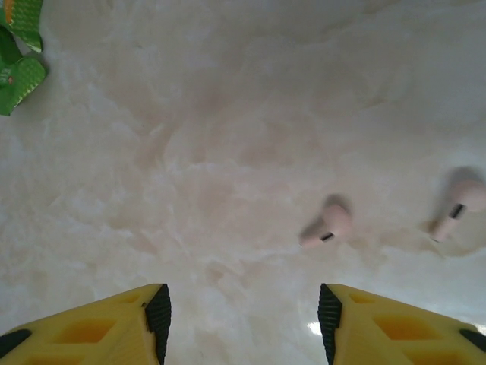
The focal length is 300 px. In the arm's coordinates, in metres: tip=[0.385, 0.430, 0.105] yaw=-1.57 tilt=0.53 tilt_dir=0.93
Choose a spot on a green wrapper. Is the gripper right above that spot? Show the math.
Green wrapper: at (23, 74)
Where the gripper would land: (310, 226)
Offset right in the picture ≈ -0.227 m
Offset up in the picture ≈ 0.105 m
Picture right, in the arm's axes = (cos(yaw), sin(yaw)) = (cos(-1.57), sin(-1.57)) = (0.001, -1.000)
Picture up, in the arm's axes = (-sin(yaw), cos(yaw)) = (1.000, 0.001)
Move = offset right · picture right + offset up · picture up = -0.227 · (0.001, -1.000) + 0.105 · (1.000, 0.001) = (0.105, 0.227) m
Target = tip + move = (0.385, 0.430) + (0.105, 0.227) = (0.490, 0.657) m
Distance to move = √(0.105² + 0.227²) = 0.250 m
Lined up (within 0.02 m)? 0.250 ≥ 0.02, so no
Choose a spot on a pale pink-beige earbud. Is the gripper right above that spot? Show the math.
Pale pink-beige earbud: at (468, 194)
Where the gripper would land: (310, 226)
Offset right in the picture ≈ 0.073 m
Offset up in the picture ≈ 0.025 m
Picture right, in the arm's axes = (cos(yaw), sin(yaw)) = (cos(-1.57), sin(-1.57)) = (0.001, -1.000)
Picture up, in the arm's axes = (-sin(yaw), cos(yaw)) = (1.000, 0.001)
Move = offset right · picture right + offset up · picture up = 0.073 · (0.001, -1.000) + 0.025 · (1.000, 0.001) = (0.025, -0.073) m
Target = tip + move = (0.385, 0.430) + (0.025, -0.073) = (0.410, 0.357) m
Distance to move = √(0.025² + (-0.073)²) = 0.077 m
Lined up (within 0.02 m)? 0.077 ≥ 0.02, so no
